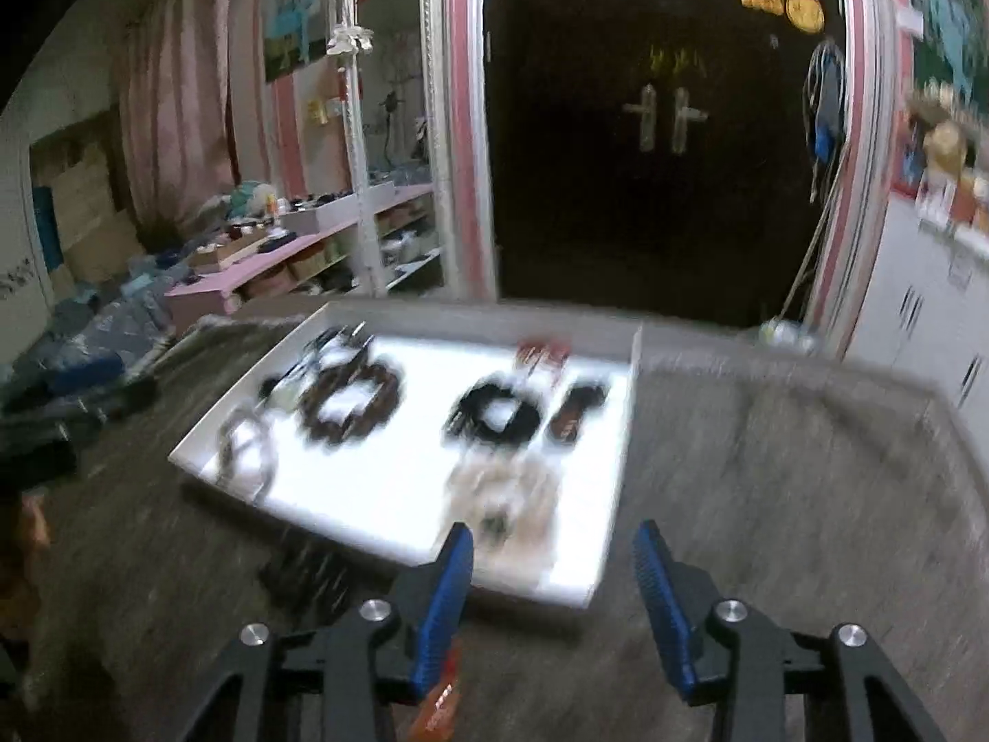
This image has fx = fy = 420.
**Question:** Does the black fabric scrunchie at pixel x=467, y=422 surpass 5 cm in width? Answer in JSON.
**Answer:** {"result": true}

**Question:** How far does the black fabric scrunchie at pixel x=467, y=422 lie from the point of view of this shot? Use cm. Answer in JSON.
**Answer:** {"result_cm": 30.1}

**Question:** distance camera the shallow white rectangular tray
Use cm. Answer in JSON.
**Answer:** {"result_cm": 26.1}

